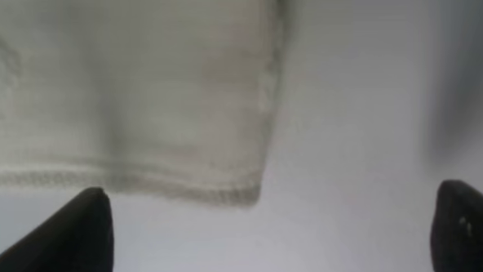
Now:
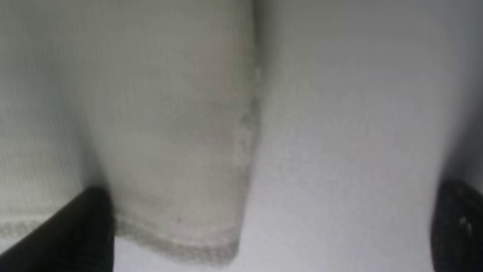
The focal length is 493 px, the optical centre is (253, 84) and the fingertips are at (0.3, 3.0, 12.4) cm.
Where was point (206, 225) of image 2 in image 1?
[235, 168]
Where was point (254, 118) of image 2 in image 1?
[276, 66]
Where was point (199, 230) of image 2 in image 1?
[229, 174]
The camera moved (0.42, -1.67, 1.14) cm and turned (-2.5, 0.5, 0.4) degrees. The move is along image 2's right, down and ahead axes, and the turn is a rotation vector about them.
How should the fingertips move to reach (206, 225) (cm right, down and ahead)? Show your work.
In image 1: (235, 168)
Lens distortion: small
Without the rotation = (235, 168) rotated by (2.5, -0.5, -0.4) degrees = (231, 146)
Shift in y = 146 - 225 = -79 px
Pixels from centre = 146 - 84 = 62 px
Depth = (focal length * move down - pixels from centre * move ahead) / shift = (493 * (-1.67) - 62 * 1.14) / (-79) = (-823.31 - 70.68) / (-79) = -893.99 / (-79) = 11.3 cm
Right of the camera = (x - centre x) * depth / focal length = (206 - 253) * 11.3 / 493 = -1.1 cm
Down from the camera = (y - centre y) * depth / focal length = (225 - 84) * 11.3 / 493 = 3.2 cm
From the fingertips = (right, down, depth) - fingertips = (-1.1, 3.2, 11.3) - (0.3, 3.0, 12.4) = (-1.4, 0.2, -1.1) cm
Is that point where the fingertips would close? yes
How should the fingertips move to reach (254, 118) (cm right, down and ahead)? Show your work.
In image 1: (276, 66)
Lens distortion: small
Without the rotation = (276, 66) rotated by (2.5, -0.5, -0.4) degrees = (272, 44)
Shift in y = 44 - 118 = -74 px
Pixels from centre = 44 - 84 = -40 px
Depth = (focal length * move down - pixels from centre * move ahead) / shift = (493 * (-1.67) - (-40) * 1.14) / (-74) = (-823.31 - (-45.6)) / (-74) = -777.71 / (-74) = 10.5 cm
Right of the camera = (x - centre x) * depth / focal length = (254 - 253) * 10.5 / 493 = 0.0 cm
Down from the camera = (y - centre y) * depth / focal length = (118 - 84) * 10.5 / 493 = 0.7 cm
From the fingertips = (right, down, depth) - fingertips = (0.0, 0.7, 10.5) - (0.3, 3.0, 12.4) = (-0.3, -2.3, -1.9) cm
Is that point where the fingertips would close? no
